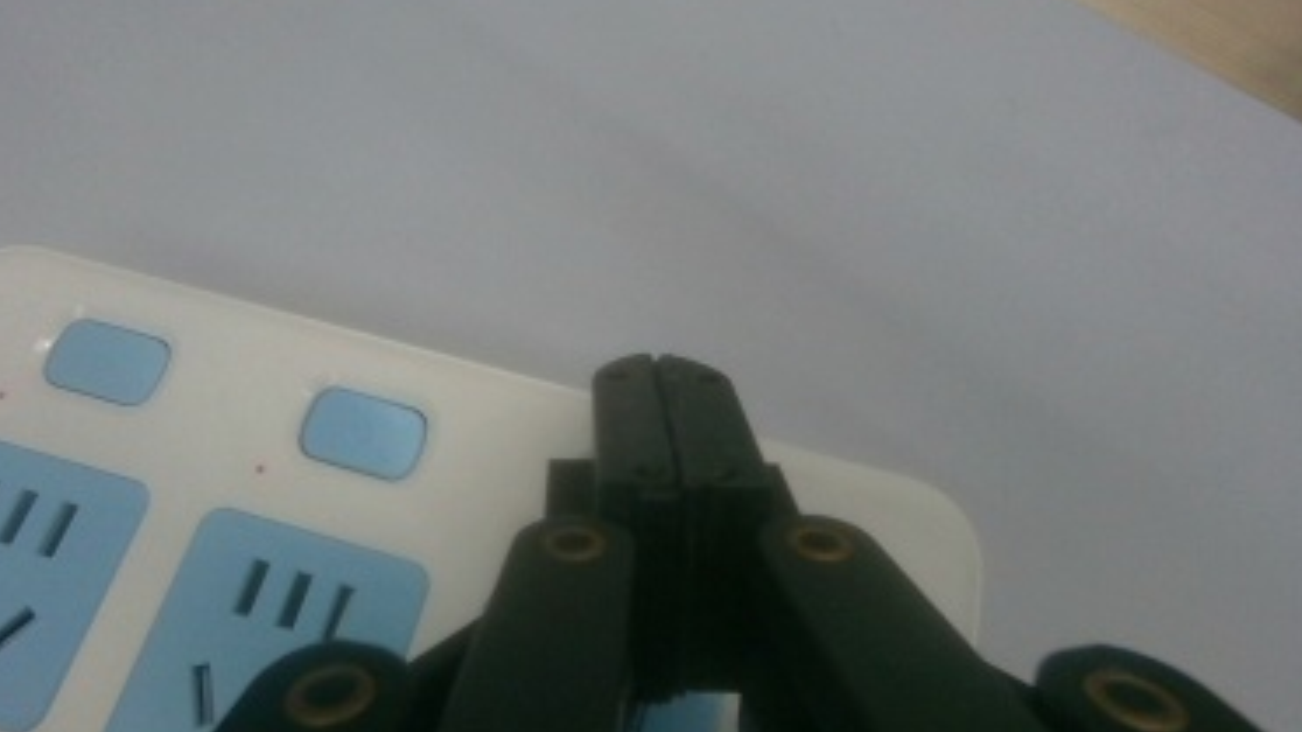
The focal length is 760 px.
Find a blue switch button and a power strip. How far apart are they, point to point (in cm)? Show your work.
Blue switch button: at (106, 362), depth ≈ 11.6 cm
Power strip: at (183, 485), depth ≈ 10.9 cm
Gap across the image ≈ 2.4 cm
Depth gap = 11.6 − 10.9 = 0.7 cm
Straight-line distance = √(gap across the image² + depth gap²) = √(2.4² + 0.7²) = 2.5 cm
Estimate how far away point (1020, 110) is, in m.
0.175
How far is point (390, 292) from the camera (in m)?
0.154
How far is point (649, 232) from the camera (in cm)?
16.1
